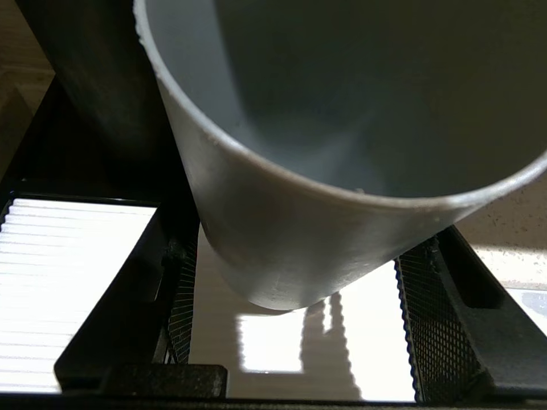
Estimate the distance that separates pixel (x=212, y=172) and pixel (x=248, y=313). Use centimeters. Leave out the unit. 11.9
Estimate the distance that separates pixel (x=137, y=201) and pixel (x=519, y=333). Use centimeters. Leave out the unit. 16.8
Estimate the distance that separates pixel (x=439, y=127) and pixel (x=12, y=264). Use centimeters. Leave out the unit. 18.1
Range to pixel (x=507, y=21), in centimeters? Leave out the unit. 7.5
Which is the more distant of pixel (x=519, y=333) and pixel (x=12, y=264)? pixel (x=12, y=264)
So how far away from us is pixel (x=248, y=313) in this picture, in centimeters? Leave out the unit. 16.6
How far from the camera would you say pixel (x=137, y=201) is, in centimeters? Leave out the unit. 18.9
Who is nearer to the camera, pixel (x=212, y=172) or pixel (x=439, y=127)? pixel (x=212, y=172)
